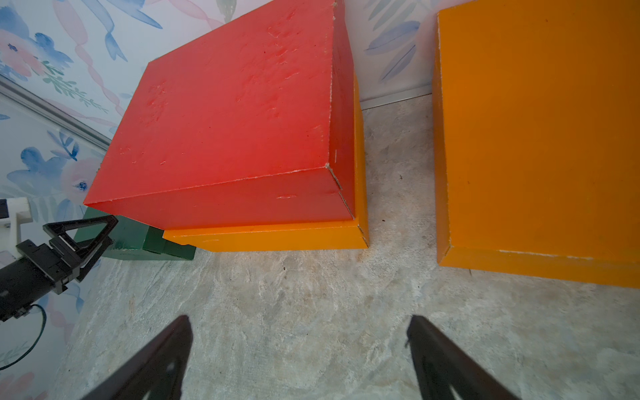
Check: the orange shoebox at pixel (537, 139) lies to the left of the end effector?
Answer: no
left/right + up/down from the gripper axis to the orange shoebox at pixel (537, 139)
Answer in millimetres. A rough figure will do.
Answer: 230 millimeters right and 39 millimeters up
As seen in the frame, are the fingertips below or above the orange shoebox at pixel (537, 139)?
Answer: below
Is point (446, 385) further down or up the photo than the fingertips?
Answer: down
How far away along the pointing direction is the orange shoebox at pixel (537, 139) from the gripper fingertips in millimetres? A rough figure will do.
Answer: 165 millimeters
